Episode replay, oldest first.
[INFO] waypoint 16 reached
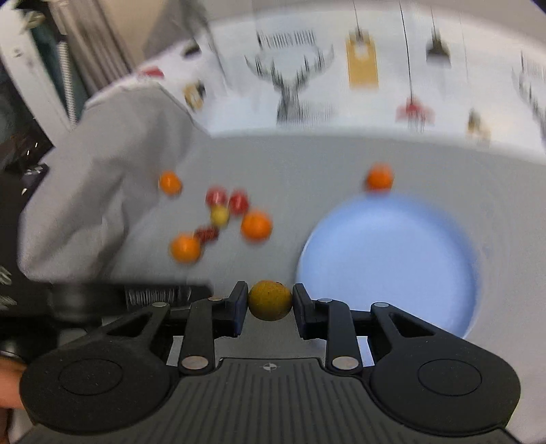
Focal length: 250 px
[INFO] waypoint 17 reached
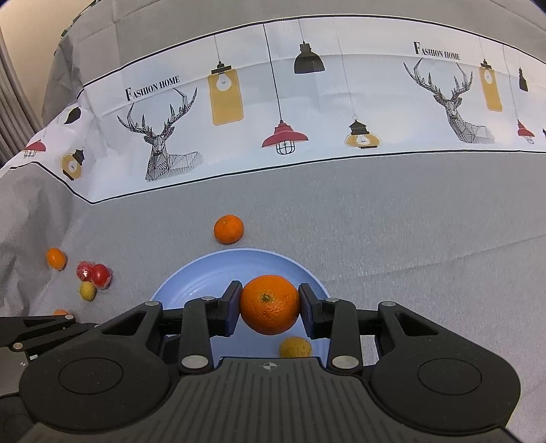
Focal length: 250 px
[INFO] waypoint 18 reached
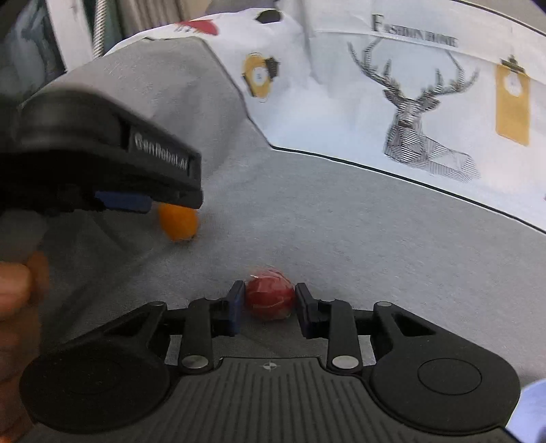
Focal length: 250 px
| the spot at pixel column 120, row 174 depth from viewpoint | 7.8 cm |
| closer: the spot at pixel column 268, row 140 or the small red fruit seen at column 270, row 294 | The small red fruit seen at column 270, row 294 |
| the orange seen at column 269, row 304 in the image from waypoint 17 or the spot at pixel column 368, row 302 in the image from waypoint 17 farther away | The spot at pixel column 368, row 302 in the image from waypoint 17 |
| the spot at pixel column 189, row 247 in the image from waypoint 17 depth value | 32.4 cm |
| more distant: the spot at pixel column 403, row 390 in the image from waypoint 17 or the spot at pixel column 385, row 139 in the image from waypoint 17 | The spot at pixel column 385, row 139 in the image from waypoint 17 |
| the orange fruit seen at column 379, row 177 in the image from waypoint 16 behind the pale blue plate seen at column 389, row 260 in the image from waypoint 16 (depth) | 5.1 cm |
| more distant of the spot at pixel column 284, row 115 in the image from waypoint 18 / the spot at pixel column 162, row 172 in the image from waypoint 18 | The spot at pixel column 284, row 115 in the image from waypoint 18 |
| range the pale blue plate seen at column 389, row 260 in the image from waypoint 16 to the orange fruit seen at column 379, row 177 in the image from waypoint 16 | 11.6 cm |
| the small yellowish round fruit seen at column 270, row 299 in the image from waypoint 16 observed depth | 12.2 cm |
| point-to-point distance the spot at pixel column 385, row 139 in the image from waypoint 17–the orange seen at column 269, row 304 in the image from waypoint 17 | 39.8 cm |
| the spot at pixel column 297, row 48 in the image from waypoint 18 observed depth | 31.8 cm |
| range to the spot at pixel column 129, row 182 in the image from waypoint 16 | 35.1 cm |
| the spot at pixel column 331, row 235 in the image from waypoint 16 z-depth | 28.6 cm |
